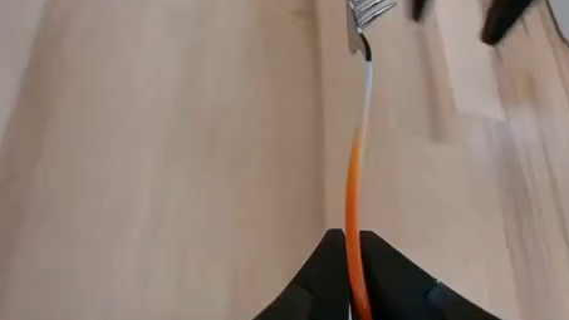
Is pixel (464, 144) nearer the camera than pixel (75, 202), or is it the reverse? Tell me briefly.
Closer: pixel (75, 202)
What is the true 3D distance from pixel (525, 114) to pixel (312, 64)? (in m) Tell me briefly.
Close to 0.161 m.
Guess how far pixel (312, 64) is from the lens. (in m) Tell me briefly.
Estimated at 0.235 m.
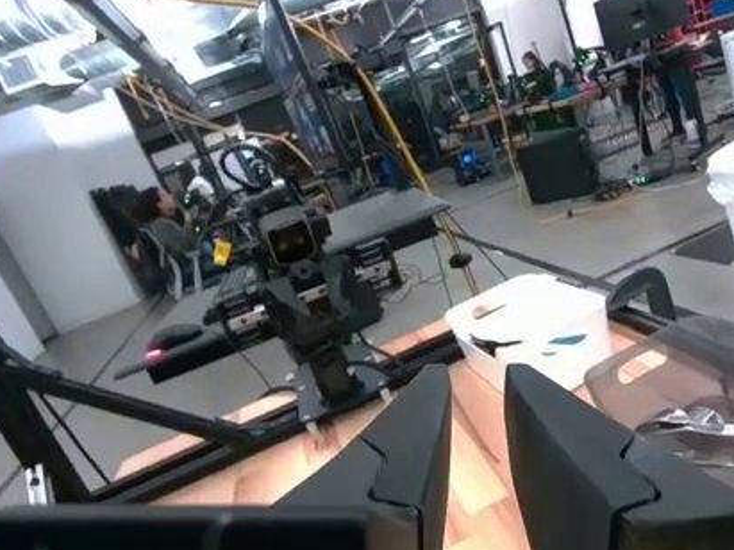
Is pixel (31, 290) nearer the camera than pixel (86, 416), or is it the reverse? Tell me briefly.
Closer: pixel (86, 416)
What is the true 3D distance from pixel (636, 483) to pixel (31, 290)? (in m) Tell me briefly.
Close to 6.218 m.
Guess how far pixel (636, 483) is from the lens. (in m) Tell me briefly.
Estimated at 0.060 m.
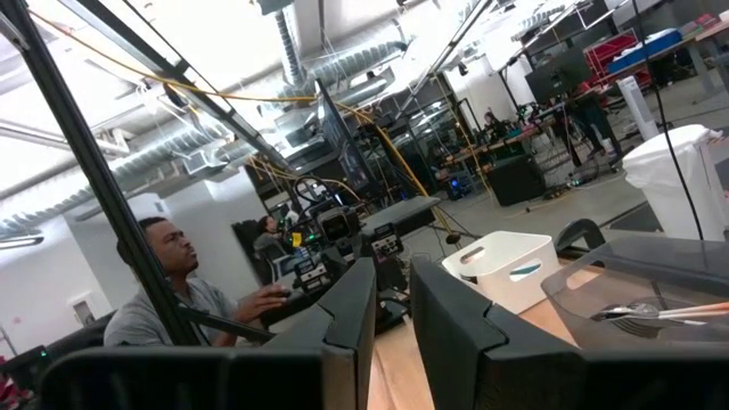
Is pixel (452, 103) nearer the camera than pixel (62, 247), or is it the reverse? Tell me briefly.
Closer: pixel (62, 247)
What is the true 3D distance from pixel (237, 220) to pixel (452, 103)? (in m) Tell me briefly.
Close to 3.513 m.
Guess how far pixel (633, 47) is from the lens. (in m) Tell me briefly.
Estimated at 4.523 m.
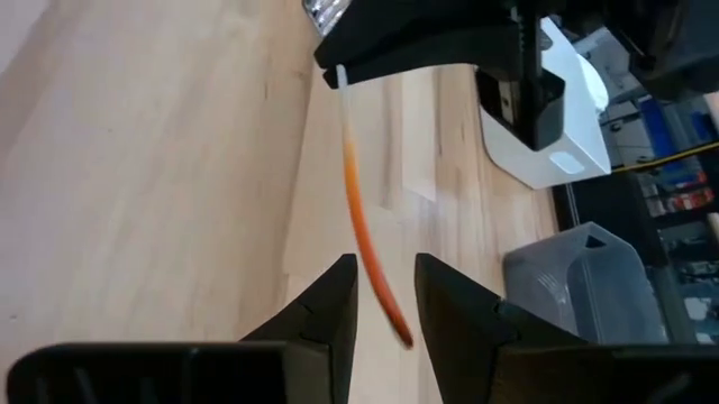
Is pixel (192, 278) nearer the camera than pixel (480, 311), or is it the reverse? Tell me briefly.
Closer: pixel (480, 311)
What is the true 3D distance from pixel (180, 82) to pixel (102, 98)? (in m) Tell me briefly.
Close to 0.040 m.
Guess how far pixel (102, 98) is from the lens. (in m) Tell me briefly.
Estimated at 0.168 m.
